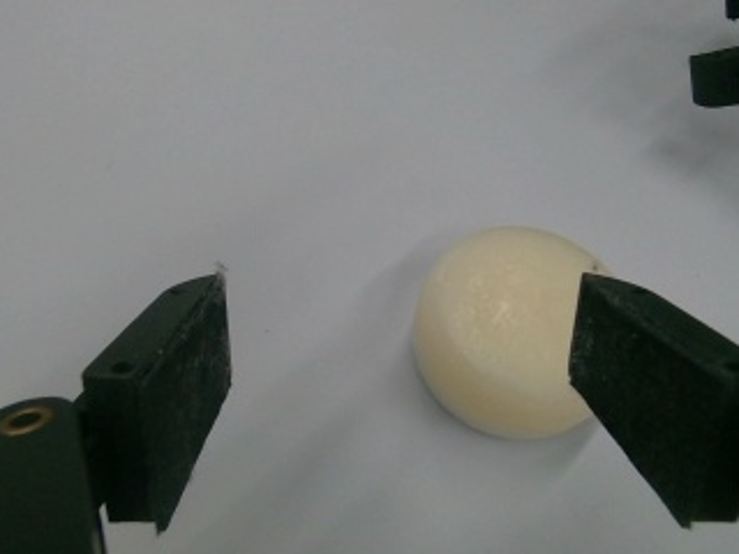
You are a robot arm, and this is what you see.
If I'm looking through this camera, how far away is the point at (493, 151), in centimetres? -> About 24.0 cm
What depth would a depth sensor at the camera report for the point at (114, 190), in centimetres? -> About 20.9 cm
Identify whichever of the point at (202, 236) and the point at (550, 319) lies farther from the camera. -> The point at (202, 236)
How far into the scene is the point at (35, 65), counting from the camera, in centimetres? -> About 25.3 cm
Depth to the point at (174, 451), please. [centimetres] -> About 7.2 cm
